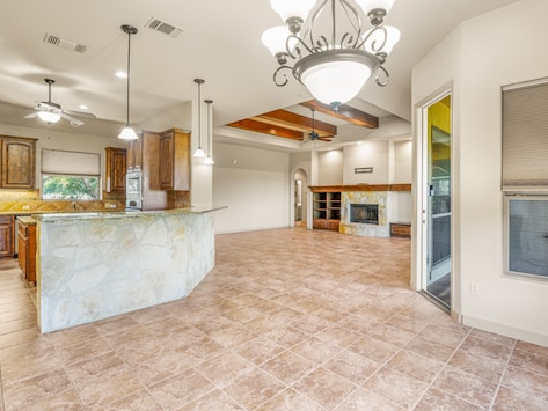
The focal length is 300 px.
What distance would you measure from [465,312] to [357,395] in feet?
5.27

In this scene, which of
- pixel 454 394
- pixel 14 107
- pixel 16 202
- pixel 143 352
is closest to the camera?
pixel 454 394

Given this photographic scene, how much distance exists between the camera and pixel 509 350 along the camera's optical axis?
2428 millimetres

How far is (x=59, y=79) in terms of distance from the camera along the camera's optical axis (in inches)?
176

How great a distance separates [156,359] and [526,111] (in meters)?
3.64

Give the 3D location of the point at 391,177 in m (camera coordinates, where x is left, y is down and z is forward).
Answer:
(-3.52, -0.85, 8.91)

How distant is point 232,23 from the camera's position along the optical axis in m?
2.92

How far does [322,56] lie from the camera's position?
148 cm

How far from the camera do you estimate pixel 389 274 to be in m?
4.69

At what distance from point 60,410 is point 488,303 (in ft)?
11.0

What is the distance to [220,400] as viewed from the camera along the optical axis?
6.38 feet

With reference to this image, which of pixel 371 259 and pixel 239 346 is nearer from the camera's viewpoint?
pixel 239 346

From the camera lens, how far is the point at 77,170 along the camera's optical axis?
765cm

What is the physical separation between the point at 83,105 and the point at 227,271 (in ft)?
13.7

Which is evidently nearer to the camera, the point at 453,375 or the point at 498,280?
the point at 453,375

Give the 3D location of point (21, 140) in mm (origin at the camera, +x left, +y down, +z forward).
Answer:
(5417, -1416, 6702)

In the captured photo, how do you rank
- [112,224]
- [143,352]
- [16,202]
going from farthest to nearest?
[16,202] > [112,224] > [143,352]

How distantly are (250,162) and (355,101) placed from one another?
4786mm

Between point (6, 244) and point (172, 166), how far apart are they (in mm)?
3806

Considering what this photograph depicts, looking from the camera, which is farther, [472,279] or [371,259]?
[371,259]

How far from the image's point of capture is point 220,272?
16.3 ft

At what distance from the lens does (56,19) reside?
9.55 feet

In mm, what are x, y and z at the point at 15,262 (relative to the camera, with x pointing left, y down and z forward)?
(4829, 1046, 5958)
